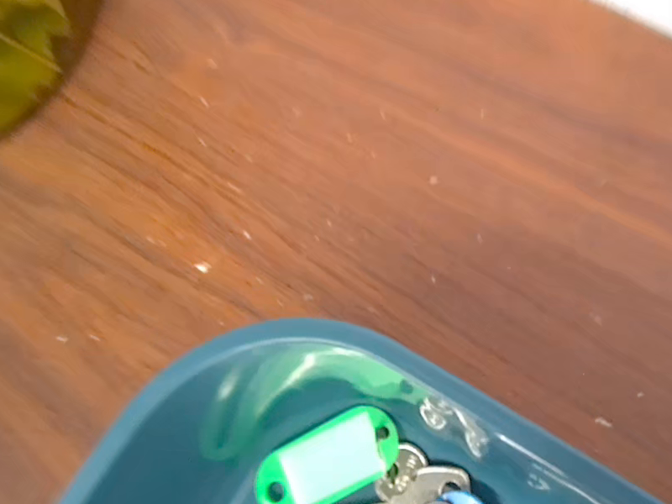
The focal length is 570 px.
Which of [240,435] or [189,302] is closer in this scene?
[240,435]

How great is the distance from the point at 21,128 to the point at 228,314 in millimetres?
129

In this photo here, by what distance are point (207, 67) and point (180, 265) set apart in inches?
3.49

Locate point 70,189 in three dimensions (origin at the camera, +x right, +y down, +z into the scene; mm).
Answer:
(-109, -24, 256)

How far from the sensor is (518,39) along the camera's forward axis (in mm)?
246

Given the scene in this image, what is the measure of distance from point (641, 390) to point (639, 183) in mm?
77

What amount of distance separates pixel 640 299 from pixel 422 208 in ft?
0.288

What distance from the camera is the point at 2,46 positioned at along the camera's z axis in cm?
24.5

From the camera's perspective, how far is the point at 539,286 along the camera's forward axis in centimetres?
20.4

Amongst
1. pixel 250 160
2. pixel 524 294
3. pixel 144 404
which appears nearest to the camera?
pixel 144 404

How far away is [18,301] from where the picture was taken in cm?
24.1

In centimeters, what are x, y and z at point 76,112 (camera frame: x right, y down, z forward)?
(-11.1, -5.6, 26.9)

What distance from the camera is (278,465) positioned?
0.576ft

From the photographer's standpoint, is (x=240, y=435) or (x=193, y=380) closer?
(x=193, y=380)

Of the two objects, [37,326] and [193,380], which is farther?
[37,326]

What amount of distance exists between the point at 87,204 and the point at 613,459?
225 mm

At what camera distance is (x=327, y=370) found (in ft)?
0.512

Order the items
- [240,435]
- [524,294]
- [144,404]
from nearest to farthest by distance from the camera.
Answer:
[144,404] < [240,435] < [524,294]

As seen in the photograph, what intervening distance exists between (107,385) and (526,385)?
0.507ft

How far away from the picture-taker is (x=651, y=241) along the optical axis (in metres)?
0.202

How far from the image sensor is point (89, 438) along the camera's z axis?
0.214 meters

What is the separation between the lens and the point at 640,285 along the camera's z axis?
0.197 metres

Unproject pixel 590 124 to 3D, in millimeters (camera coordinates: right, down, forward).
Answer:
(106, -48, 224)
